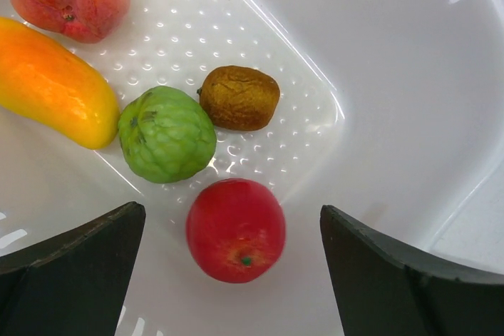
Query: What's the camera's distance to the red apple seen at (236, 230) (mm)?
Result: 199 mm
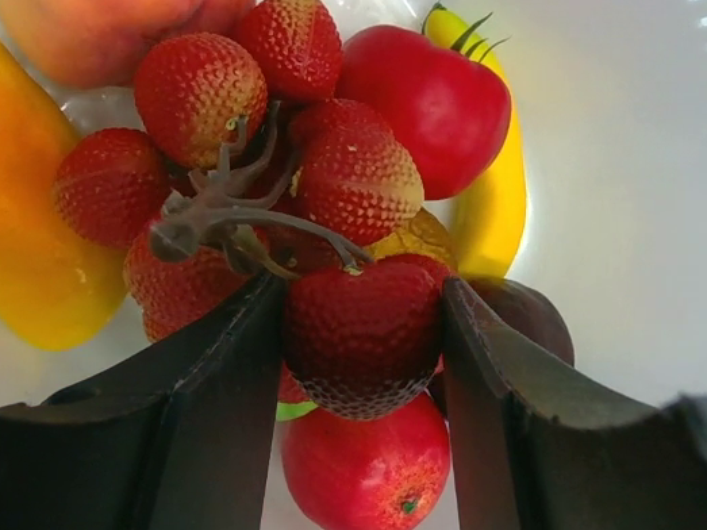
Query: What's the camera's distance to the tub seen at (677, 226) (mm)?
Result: 285 mm
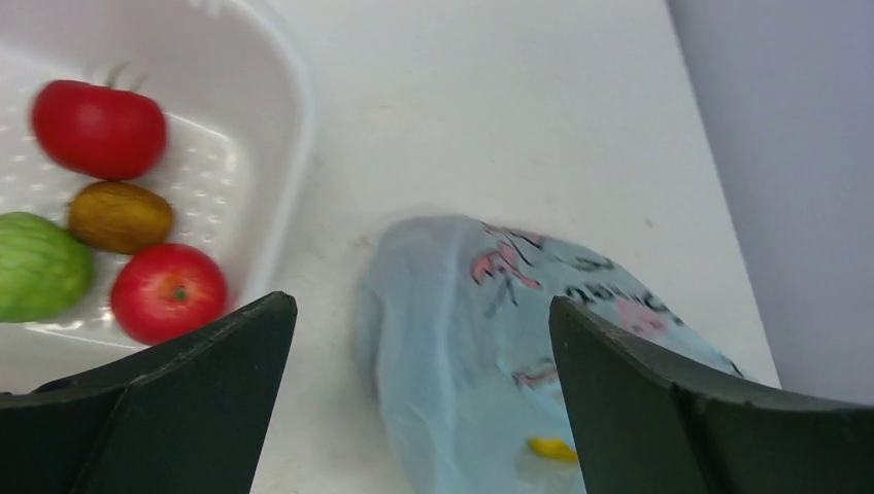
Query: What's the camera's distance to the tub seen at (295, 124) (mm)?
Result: 291 mm
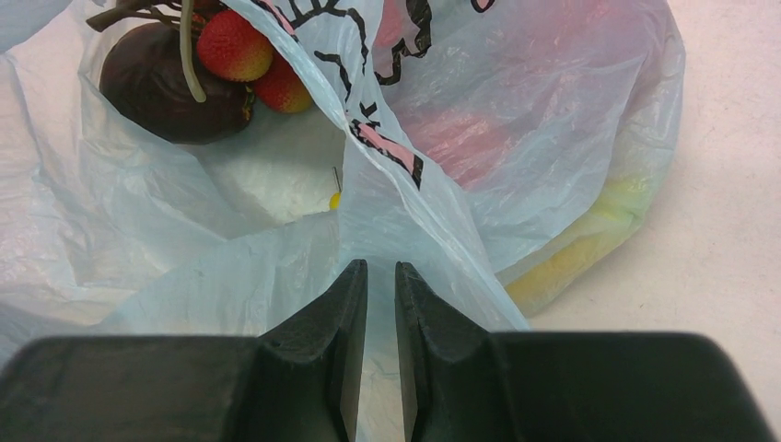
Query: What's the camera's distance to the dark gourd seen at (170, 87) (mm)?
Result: 222 mm
